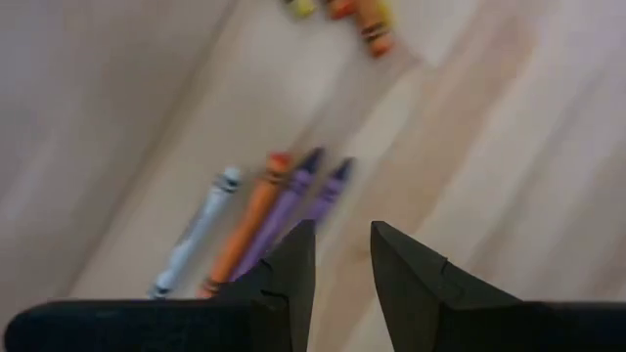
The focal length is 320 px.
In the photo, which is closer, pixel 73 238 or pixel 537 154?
pixel 73 238

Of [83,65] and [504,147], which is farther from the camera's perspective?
[504,147]

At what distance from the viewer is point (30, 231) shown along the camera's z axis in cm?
13.6

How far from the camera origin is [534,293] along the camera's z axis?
0.208 m

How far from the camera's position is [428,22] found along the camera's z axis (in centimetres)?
15.6

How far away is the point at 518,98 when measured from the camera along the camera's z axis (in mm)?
175

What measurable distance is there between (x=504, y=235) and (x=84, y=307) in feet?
0.697

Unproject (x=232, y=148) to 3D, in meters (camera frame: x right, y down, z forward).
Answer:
(-0.039, -0.014, 0.147)

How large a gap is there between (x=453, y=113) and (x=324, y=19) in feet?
0.273

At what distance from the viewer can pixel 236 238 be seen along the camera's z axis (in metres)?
0.151

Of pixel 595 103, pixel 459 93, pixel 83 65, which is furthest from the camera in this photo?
pixel 595 103

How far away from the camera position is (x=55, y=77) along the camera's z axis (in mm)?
126

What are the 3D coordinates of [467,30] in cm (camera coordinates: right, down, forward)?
(7.7, -7.6, 16.1)

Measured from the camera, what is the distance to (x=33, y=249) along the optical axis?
137mm

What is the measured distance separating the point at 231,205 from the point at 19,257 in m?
0.093

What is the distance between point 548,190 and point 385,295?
0.163 m

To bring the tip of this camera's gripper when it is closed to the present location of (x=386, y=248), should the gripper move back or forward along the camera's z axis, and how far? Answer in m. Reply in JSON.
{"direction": "back", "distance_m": 0.022}

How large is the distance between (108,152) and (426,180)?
0.156 meters

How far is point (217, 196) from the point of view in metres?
0.150

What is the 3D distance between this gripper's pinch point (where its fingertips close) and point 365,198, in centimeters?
6.0

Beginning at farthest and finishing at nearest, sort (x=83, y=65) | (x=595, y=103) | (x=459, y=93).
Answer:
(x=595, y=103) > (x=459, y=93) > (x=83, y=65)

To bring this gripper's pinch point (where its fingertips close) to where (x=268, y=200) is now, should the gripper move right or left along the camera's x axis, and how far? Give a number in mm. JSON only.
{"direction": "left", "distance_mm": 33}

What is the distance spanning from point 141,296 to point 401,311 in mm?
131

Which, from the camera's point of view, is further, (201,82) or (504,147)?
(504,147)

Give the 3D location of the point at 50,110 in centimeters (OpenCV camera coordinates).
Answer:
(-10.9, -2.8, 12.8)

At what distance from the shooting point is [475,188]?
0.181 metres

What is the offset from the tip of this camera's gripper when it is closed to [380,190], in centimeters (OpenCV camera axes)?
(2.4, -1.3, 5.8)
